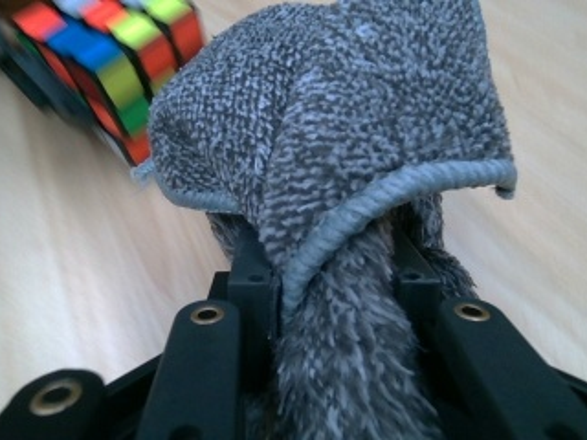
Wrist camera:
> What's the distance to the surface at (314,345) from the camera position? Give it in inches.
2.8 in
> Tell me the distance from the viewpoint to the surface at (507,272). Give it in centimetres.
16.9 cm
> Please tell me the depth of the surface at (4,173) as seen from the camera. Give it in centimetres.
20.5 cm
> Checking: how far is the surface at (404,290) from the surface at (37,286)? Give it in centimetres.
15.9 cm
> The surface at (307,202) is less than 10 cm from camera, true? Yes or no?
yes
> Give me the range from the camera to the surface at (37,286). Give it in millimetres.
167 mm
